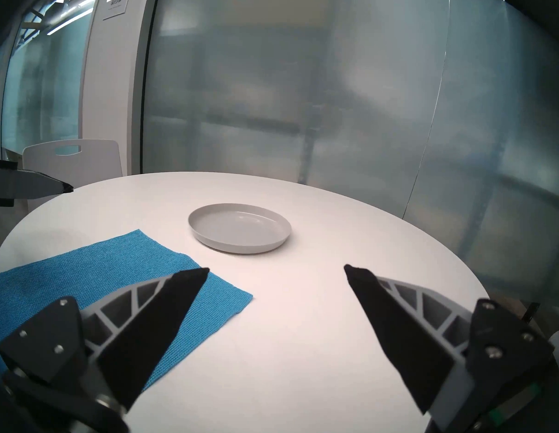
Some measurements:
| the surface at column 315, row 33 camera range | 795 millimetres |
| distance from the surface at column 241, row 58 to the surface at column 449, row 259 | 1051 millimetres |
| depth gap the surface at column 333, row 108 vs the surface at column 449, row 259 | 426 millimetres |
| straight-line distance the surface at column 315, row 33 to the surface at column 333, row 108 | 313 millimetres |
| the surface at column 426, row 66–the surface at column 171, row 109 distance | 1147 millimetres |
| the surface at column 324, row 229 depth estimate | 489 millimetres |
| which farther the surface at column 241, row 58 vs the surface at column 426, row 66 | the surface at column 241, row 58 |
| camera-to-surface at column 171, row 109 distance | 1067 millimetres |
